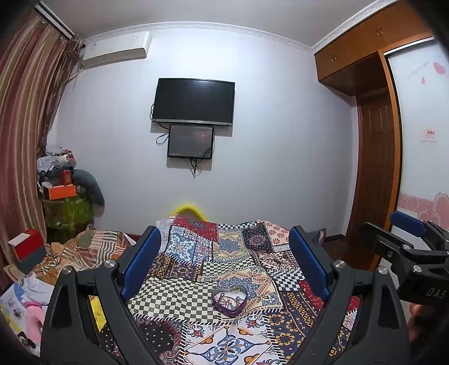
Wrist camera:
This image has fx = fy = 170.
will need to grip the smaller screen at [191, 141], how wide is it Looks like 39.8 centimeters.
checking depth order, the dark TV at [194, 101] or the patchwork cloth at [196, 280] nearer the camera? Looks like the patchwork cloth.
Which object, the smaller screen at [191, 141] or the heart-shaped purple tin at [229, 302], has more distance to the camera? It would be the smaller screen.
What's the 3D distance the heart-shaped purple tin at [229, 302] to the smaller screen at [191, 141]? Roughly 128.7 centimeters.
